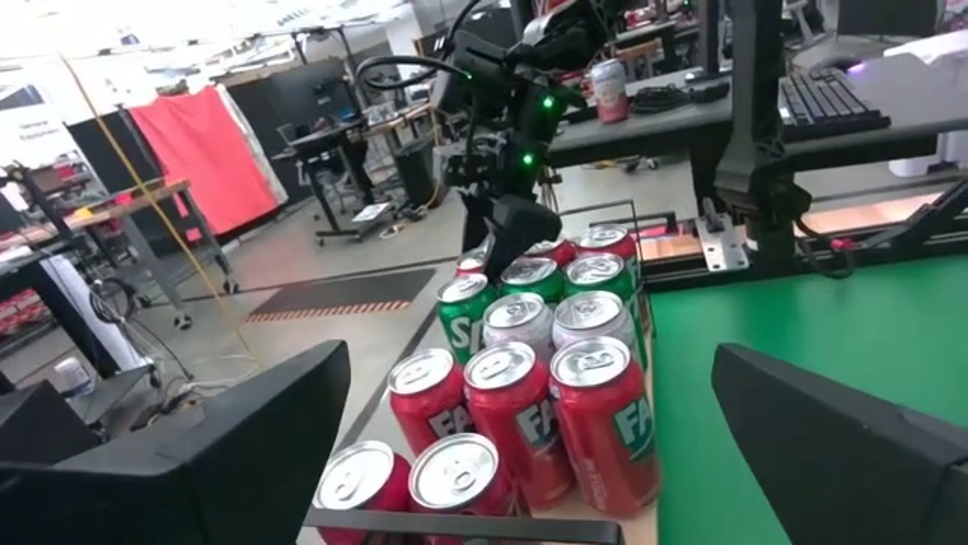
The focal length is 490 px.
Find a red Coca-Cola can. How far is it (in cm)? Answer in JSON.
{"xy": [425, 379], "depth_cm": 37.5}
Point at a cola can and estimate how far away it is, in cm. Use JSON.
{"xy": [462, 483], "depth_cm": 27.2}
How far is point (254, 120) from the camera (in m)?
5.201
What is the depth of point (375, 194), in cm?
487.6
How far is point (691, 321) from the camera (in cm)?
61.3
